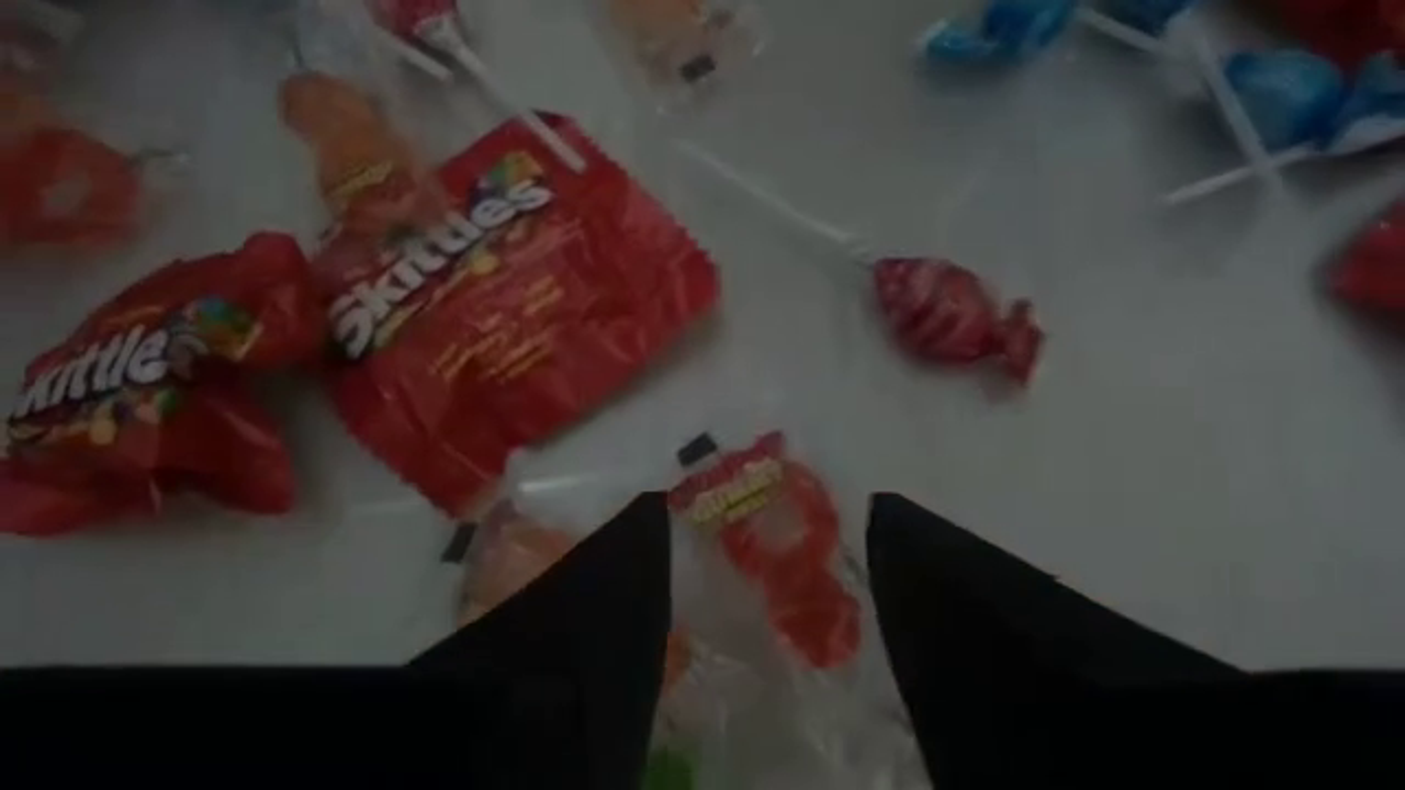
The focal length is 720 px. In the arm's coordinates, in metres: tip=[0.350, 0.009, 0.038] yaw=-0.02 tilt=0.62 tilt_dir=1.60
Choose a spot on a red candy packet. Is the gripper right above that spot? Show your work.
Red candy packet: pixel (506, 314)
Going straight down, the gripper lands at: (767, 536)
Offset right in the image: about -0.054 m
Offset up in the image: about 0.045 m
Image right, in the arm's axes = (cos(yaw), sin(yaw)) = (cos(-0.02), sin(-0.02)) = (1.000, -0.020)
Image up, in the arm's axes = (-sin(yaw), cos(yaw)) = (0.020, 1.000)
Move = offset right * image right + offset up * image up = -0.054 * (1.000, -0.020) + 0.045 * (0.020, 1.000) = (-0.053, 0.046) m
Goal = tip + move = (0.350, 0.009) + (-0.053, 0.046) = (0.297, 0.055) m
Distance to move = sqrt((-0.053)^2 + 0.046^2) = 0.070 m
Lined up (within 0.02 m)? 0.070 >= 0.02, so no
